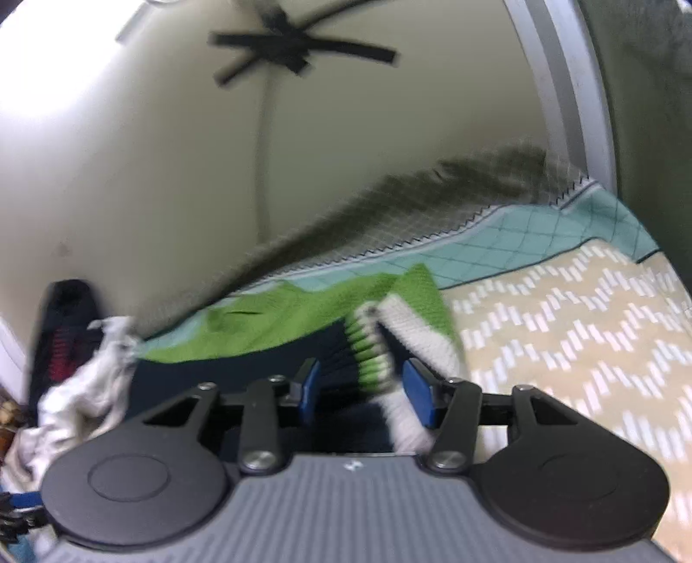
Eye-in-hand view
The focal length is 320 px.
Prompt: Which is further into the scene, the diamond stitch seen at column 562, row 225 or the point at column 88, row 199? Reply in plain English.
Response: Comparing how far the diamond stitch seen at column 562, row 225 and the point at column 88, row 199 are from the camera, the farther is the point at column 88, row 199.

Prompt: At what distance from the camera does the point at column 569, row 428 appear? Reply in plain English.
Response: The camera sees the point at column 569, row 428 at a depth of 59 mm.

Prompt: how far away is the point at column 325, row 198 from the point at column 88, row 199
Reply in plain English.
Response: Straight-line distance, the point at column 88, row 199 to the point at column 325, row 198: 395 mm.

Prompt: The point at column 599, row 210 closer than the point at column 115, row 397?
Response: yep

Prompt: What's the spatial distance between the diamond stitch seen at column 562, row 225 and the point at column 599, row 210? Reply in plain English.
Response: As the crow flies, the diamond stitch seen at column 562, row 225 to the point at column 599, row 210 is 43 mm.

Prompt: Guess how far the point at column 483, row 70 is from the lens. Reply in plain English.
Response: Along the camera's viewing axis, the point at column 483, row 70 is 286 mm out.

